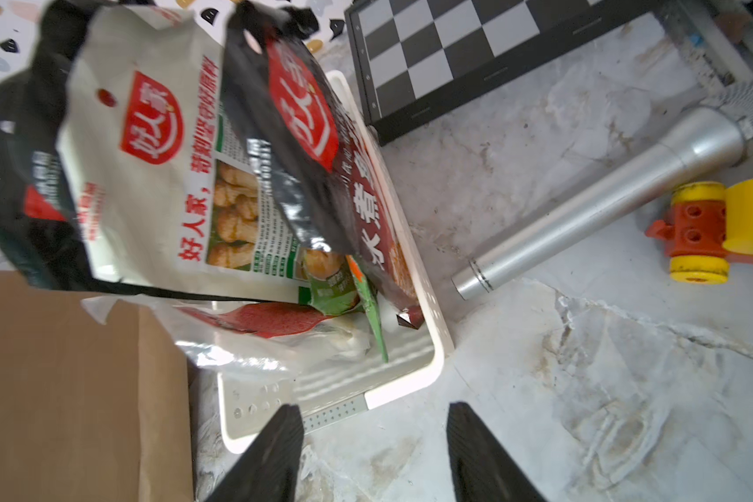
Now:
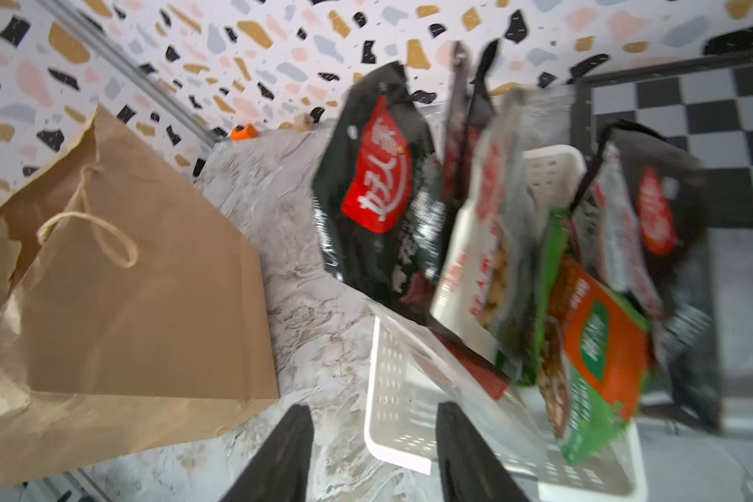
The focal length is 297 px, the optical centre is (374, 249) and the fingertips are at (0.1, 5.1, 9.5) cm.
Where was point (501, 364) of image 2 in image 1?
[308, 298]
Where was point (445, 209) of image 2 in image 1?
[50, 154]
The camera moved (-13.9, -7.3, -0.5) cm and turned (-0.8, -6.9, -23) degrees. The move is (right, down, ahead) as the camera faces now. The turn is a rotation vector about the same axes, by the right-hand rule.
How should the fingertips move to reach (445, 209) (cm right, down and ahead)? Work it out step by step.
Match in image 1: (50, 154)
Lens distortion: small
Corrected for the turn = (50, 154) rotated by (0.8, 6.9, 23) degrees = (172, 58)
Disparity in x = 172 - 445 = -273 px
Pixels from centre = 172 - 374 = -202 px
Depth = (focal length × move right - pixels from centre × move ahead) / disparity = (297 × (-13.9) - (-202) × (-0.5)) / (-273) = (-4128.3 - 101) / (-273) = -4229.3 / (-273) = 15.5 cm
Right of the camera = (x - centre x) × depth / focal length = (445 - 374) × 15.5 / 297 = 3.7 cm
Down from the camera = (y - centre y) × depth / focal length = (209 - 249) × 15.5 / 297 = -2.1 cm
From the fingertips = (right, down, depth) - fingertips = (3.7, -2.1, 15.5) - (0.1, 5.1, 9.5) = (3.6, -7.2, 6.0) cm
Would the fingertips close on that exact spot? no
